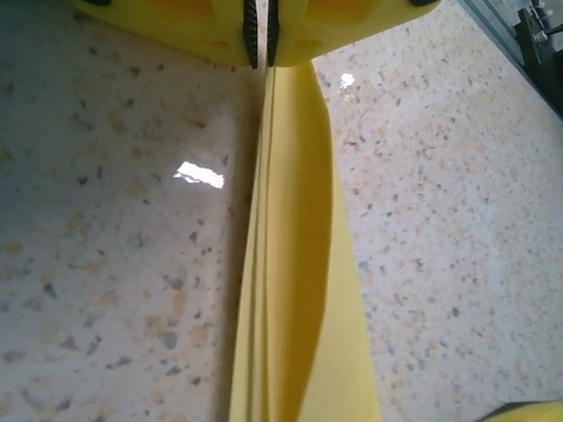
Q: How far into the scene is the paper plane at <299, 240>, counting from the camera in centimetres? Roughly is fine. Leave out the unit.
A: 9
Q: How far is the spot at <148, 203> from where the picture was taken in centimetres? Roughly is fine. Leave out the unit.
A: 7
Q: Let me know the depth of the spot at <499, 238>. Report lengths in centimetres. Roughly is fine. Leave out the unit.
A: 18
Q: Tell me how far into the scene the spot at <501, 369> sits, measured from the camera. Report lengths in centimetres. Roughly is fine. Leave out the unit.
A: 15
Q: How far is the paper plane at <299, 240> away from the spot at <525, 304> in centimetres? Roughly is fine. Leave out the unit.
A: 15
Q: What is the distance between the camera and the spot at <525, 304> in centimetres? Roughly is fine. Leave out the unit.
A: 18
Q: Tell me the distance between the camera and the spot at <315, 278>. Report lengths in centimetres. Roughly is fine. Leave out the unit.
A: 9
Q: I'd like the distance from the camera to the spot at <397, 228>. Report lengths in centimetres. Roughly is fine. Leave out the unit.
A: 13
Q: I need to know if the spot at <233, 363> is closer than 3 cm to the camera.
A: Nope
